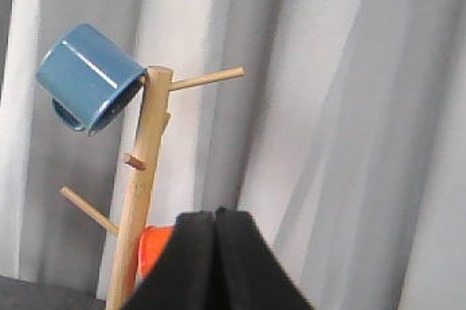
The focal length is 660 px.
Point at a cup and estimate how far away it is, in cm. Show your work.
Location: (89, 75)
Edges: (53, 49), (120, 109)
Size in the image = sqrt((120 - 53)**2 + (109 - 49)**2) = 90 px
Physical size ~ 7.3 cm
Depth = focal length * physical size / size in the image = 660 * 7.3 / 90 = 53.5 cm
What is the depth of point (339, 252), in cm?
67.7
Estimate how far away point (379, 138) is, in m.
0.645
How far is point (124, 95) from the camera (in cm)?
54.7
